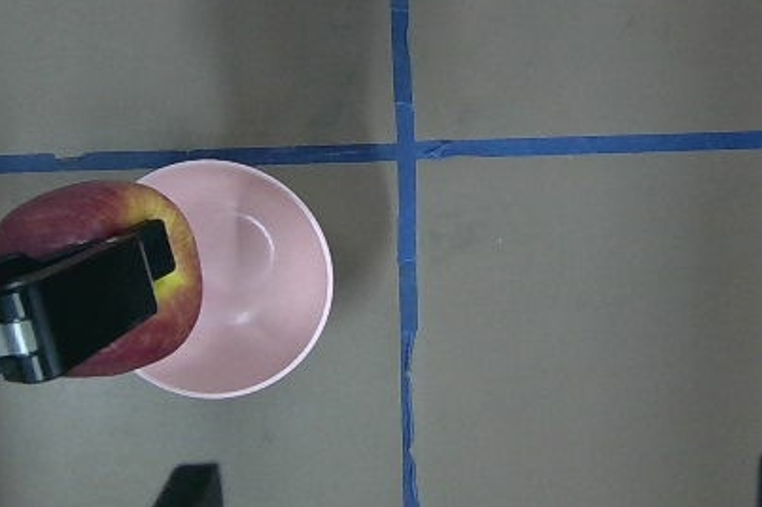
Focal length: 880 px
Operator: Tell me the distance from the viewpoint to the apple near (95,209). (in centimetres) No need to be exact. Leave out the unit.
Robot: 33
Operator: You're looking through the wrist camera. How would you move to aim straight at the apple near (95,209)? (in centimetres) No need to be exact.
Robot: left 14; up 2
